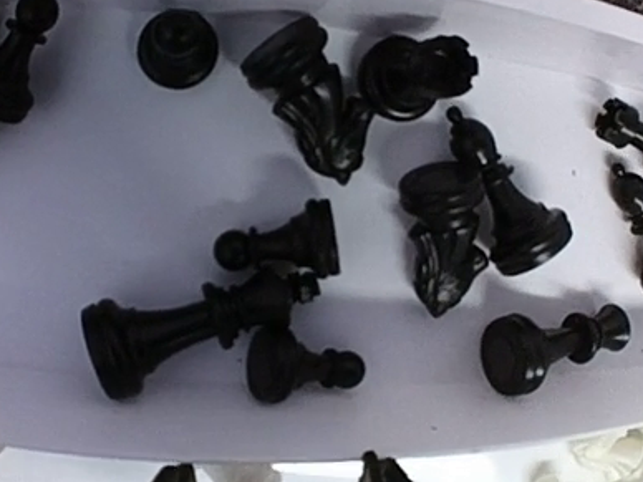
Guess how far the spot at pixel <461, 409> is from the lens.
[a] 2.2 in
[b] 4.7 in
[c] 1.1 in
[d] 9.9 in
[b] 4.7 in
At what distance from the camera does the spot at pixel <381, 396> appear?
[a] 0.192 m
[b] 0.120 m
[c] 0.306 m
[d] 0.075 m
[b] 0.120 m
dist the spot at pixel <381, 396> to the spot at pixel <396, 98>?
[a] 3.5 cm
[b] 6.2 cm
[b] 6.2 cm
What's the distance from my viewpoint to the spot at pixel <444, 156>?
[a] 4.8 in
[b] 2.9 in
[a] 4.8 in
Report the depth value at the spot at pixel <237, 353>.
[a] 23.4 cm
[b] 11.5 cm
[b] 11.5 cm
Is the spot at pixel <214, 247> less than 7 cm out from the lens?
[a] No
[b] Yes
[a] No
